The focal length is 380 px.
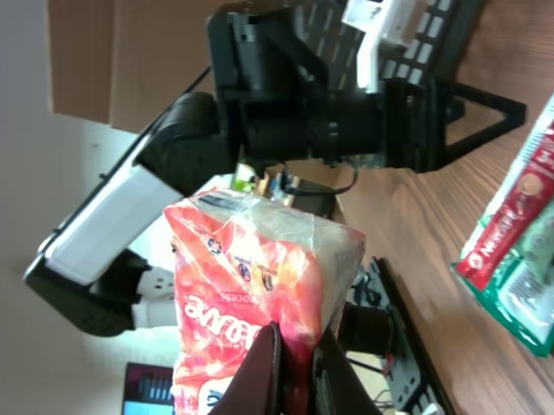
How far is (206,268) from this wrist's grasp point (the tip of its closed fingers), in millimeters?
30

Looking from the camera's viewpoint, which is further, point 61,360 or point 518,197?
point 61,360

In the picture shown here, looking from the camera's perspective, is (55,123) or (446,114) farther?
(55,123)

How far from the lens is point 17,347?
315.5cm

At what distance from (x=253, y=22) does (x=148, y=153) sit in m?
0.130

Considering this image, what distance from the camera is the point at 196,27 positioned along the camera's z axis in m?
0.847

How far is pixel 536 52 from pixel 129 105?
854mm

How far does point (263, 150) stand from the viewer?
30.0 cm

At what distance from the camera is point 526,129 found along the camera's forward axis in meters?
0.370

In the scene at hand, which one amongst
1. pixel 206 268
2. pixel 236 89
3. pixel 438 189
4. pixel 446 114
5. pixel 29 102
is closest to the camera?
pixel 206 268

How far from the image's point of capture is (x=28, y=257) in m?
2.907

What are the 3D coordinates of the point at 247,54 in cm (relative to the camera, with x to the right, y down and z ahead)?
(-2.0, -10.7, 26.2)

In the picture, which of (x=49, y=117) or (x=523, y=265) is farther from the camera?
(x=49, y=117)

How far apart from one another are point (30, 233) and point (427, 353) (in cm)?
310.2

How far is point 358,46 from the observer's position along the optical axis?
50.7 cm

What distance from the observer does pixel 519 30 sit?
41.1 centimetres

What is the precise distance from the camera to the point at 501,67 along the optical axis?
1.406 feet

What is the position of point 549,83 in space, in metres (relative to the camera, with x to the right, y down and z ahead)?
(0.270, -0.123, 0.351)

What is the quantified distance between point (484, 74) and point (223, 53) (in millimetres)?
362

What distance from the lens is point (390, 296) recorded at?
0.541 meters

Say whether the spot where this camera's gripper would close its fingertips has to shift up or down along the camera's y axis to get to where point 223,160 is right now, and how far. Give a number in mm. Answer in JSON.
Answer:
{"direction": "up", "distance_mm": 71}

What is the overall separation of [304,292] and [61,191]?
3044mm

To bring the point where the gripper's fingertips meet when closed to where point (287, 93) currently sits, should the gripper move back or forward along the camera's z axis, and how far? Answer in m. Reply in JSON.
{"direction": "forward", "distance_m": 0.185}

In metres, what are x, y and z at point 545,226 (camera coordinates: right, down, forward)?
(0.209, 0.015, 0.278)

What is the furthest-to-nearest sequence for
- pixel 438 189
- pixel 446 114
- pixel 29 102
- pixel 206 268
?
pixel 29 102
pixel 438 189
pixel 446 114
pixel 206 268

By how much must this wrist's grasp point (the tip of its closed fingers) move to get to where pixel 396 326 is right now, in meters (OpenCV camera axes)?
(0.157, 0.126, 0.401)

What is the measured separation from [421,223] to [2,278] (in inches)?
132.68
